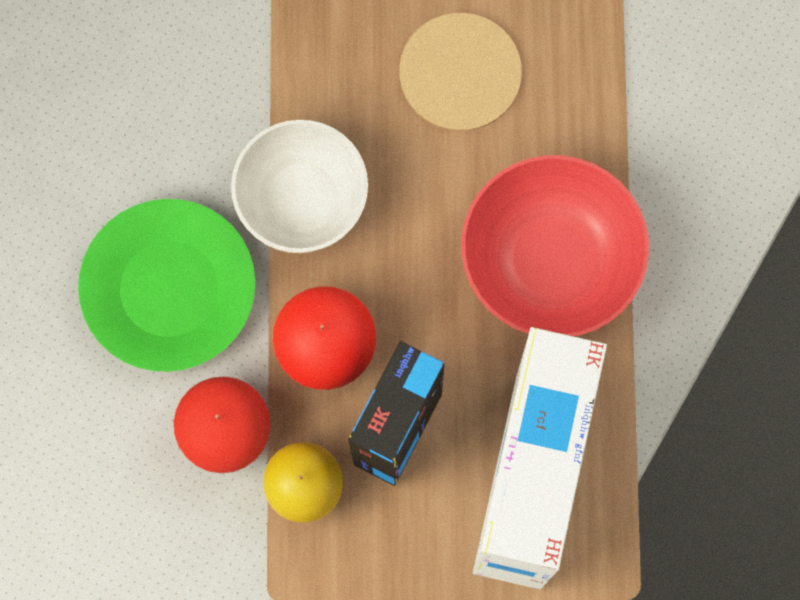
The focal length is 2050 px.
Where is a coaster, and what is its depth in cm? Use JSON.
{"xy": [460, 71], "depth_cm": 170.8}
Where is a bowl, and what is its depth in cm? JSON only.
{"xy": [299, 186], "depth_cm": 168.9}
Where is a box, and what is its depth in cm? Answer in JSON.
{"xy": [397, 413], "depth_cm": 150.0}
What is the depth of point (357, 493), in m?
1.641
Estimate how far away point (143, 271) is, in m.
1.677
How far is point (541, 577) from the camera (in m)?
1.513
